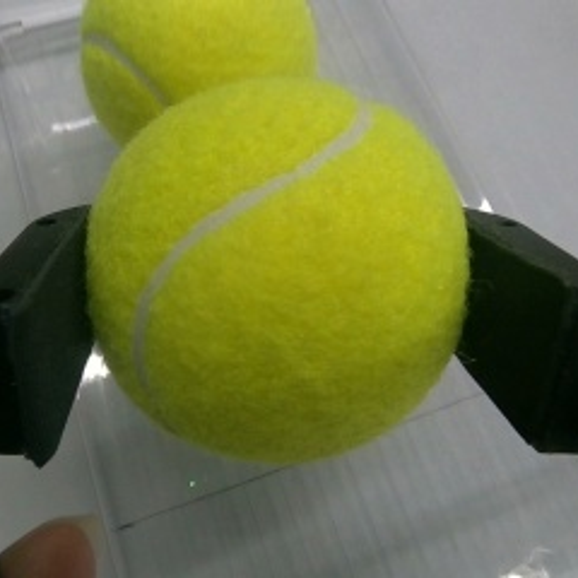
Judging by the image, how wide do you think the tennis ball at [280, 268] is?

roughly 6.6 centimeters

